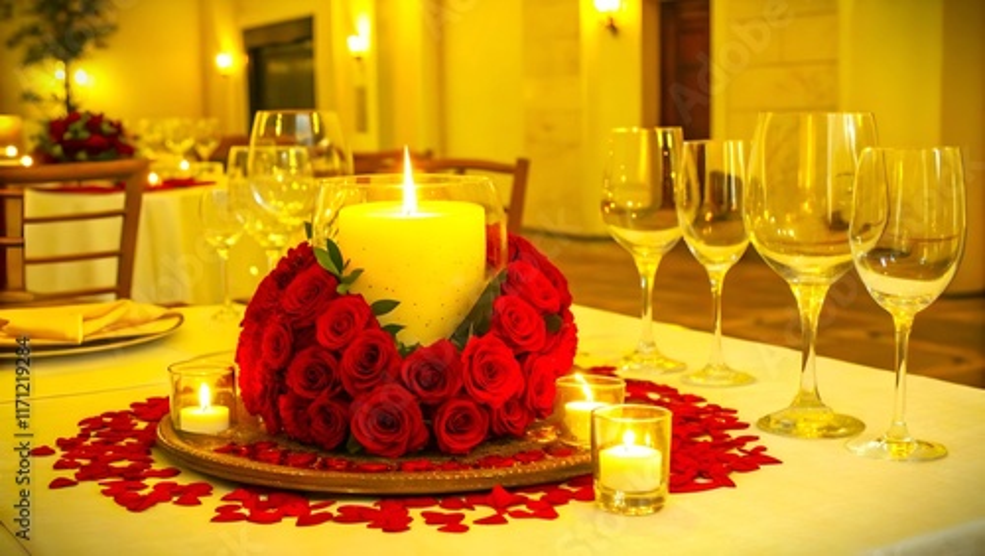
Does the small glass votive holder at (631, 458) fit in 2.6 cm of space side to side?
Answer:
no
